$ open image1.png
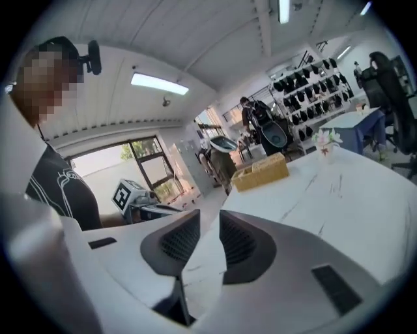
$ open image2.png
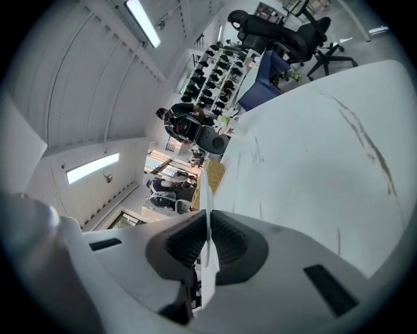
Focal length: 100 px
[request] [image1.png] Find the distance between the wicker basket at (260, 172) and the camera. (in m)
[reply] 0.48m
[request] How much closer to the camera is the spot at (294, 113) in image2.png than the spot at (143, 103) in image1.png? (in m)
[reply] 1.75m
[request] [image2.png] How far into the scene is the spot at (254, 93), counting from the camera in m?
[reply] 1.02m
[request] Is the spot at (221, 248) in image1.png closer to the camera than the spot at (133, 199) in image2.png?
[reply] Yep
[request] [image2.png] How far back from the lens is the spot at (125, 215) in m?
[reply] 2.35m
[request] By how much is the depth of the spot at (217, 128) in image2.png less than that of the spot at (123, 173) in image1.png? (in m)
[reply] 1.71m
